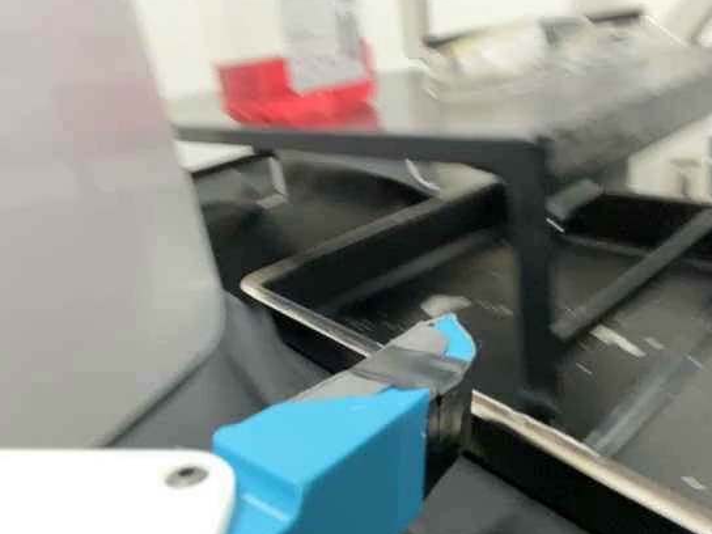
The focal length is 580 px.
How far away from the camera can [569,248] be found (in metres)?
0.475

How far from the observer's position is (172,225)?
13.97 inches

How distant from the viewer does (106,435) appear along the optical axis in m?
0.313

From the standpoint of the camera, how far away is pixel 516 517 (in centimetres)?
23.6

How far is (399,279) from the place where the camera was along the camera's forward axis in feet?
1.529

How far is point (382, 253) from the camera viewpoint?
459 millimetres

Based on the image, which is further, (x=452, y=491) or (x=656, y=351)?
(x=656, y=351)

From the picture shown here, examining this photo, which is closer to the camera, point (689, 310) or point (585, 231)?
point (689, 310)

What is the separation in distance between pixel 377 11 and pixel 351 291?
552 millimetres

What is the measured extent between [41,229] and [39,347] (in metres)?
0.055

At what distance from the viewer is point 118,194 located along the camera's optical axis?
1.047ft

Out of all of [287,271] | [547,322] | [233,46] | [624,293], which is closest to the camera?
[547,322]

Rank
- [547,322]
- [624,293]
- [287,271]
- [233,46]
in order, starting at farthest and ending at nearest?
[287,271]
[233,46]
[624,293]
[547,322]

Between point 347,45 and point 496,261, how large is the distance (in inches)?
8.84

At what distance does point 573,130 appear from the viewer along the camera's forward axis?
190mm

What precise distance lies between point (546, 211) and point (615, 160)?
44 millimetres

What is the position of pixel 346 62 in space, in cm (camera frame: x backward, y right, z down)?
(-32.0, -0.5, -11.1)

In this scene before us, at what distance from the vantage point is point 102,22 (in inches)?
12.30

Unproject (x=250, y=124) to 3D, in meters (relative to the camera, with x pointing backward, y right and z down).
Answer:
(-0.326, -0.058, -0.079)

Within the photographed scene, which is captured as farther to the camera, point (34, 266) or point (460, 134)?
point (34, 266)

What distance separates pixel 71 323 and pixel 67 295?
0.57 inches

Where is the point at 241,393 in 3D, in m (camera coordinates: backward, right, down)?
(-0.324, -0.063, 0.070)
